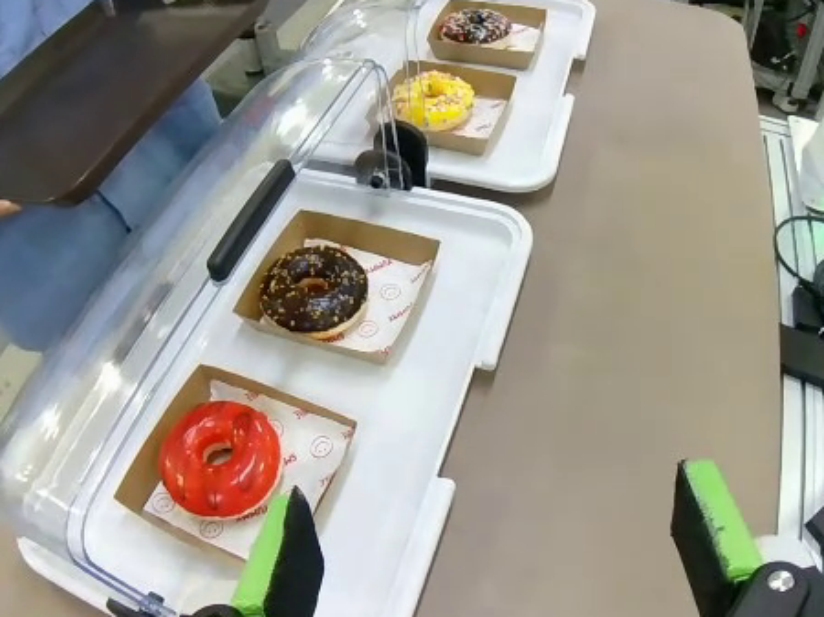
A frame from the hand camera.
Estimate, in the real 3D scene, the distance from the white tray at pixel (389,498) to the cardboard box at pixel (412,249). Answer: 0.230 m
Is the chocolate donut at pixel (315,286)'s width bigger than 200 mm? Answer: no
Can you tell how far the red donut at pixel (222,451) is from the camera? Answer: 0.455 m
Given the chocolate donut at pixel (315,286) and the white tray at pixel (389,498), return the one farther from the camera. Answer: the chocolate donut
